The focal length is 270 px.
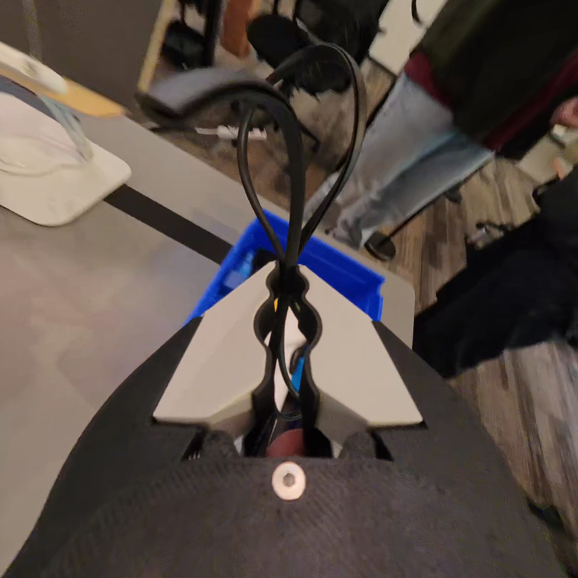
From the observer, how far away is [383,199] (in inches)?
42.88

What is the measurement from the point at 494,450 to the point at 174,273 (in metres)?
0.397

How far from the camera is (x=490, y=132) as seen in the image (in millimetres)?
717

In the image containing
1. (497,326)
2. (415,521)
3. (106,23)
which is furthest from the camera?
(497,326)

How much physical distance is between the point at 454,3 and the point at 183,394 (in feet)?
3.102

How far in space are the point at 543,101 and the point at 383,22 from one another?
3.716 m

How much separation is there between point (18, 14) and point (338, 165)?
77.17 inches

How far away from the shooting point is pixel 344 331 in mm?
89

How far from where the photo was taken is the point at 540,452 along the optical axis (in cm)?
151.2

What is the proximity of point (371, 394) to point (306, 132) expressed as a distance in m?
2.120

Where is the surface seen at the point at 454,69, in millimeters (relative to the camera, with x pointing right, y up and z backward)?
(383, 504, -643)

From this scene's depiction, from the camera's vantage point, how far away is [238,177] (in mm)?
1593

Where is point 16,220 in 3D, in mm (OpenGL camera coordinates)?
(-342, 86, -344)

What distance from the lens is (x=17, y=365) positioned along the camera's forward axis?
0.915 feet

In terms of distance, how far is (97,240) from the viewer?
0.372 meters

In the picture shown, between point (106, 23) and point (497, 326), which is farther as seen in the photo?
point (497, 326)

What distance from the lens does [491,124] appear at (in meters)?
0.693

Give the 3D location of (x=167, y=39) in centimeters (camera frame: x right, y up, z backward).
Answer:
(-78.9, 162.1, -181.0)

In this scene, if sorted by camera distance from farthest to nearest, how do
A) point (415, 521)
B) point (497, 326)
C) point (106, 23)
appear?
1. point (497, 326)
2. point (106, 23)
3. point (415, 521)

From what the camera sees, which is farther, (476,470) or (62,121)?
(62,121)

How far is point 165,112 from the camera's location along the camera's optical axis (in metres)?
0.062

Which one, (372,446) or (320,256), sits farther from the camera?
(320,256)
